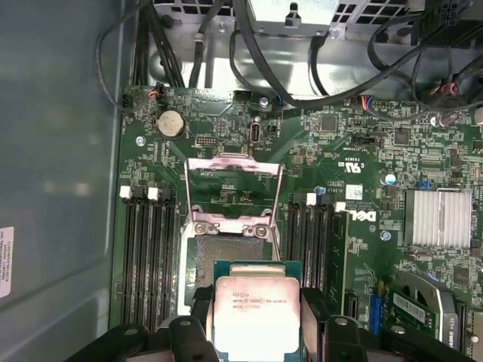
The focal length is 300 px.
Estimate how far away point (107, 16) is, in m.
0.21
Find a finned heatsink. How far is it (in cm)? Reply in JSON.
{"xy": [438, 215], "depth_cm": 22.5}
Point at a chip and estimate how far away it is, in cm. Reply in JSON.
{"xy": [329, 120], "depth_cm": 23.5}
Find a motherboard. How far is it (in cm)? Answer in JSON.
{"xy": [232, 175], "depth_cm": 23.5}
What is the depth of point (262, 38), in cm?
25.1
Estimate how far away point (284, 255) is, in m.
0.23
